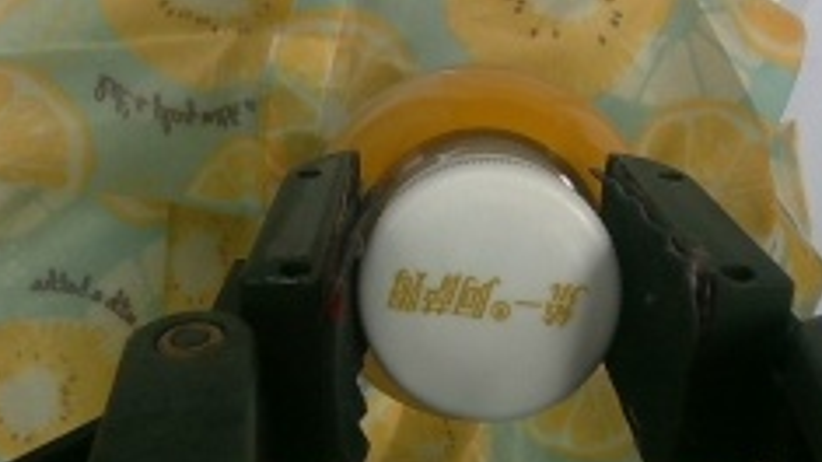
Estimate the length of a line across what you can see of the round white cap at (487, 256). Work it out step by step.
Actual size ≈ 3.2 cm
Edges: (487, 152), (487, 418)
Size in the image = 418 − 152 = 266 px
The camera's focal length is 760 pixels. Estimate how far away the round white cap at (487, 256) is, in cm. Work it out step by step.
Depth = focal length × actual size / size in the image = 760 × 3.2 / 266 = 9.1 cm
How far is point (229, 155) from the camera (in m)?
0.157
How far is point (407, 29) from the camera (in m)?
0.147
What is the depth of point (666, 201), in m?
0.091
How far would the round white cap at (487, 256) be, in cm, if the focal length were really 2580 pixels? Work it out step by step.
Depth = focal length × actual size / size in the image = 2580 × 3.2 / 266 = 31.0 cm
